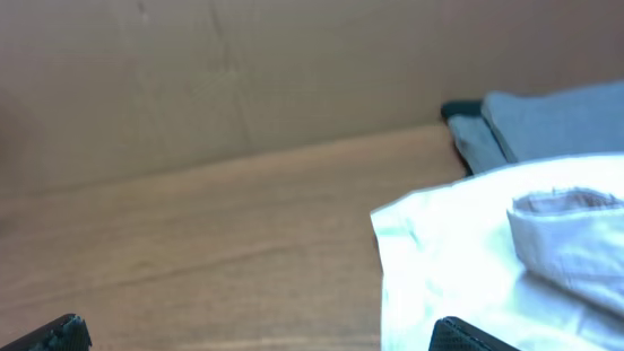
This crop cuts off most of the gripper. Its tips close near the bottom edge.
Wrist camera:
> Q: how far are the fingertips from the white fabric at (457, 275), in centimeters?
24.3cm
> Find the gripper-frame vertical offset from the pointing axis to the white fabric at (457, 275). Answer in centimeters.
9.8cm down
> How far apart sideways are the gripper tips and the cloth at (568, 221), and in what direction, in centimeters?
16.4cm to the right
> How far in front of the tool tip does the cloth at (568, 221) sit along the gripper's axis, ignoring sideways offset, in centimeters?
10.1cm
